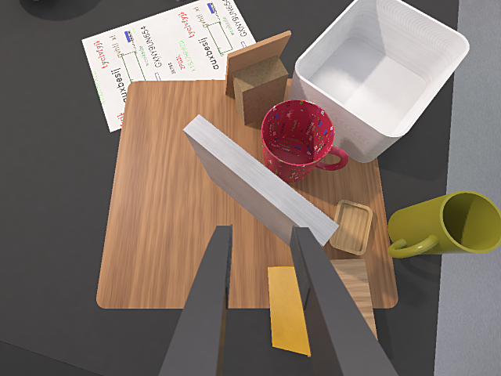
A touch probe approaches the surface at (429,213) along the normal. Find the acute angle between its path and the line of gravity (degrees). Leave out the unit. 90
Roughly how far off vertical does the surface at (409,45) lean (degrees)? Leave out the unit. 0
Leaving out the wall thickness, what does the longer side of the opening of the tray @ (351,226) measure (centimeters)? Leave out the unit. 6.3
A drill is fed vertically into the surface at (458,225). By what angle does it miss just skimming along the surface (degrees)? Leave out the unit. 0
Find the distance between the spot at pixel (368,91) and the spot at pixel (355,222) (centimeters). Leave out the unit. 23.0
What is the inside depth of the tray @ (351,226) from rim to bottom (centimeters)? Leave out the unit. 0.8
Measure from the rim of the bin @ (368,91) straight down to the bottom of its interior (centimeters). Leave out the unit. 8.5
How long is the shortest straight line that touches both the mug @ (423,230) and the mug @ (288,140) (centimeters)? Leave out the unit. 10.1
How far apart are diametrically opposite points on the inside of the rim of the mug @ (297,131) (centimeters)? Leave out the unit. 8.8
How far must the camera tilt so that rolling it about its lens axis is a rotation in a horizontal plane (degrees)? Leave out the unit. 15
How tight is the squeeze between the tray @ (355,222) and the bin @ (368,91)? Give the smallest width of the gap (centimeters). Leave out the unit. 7.1
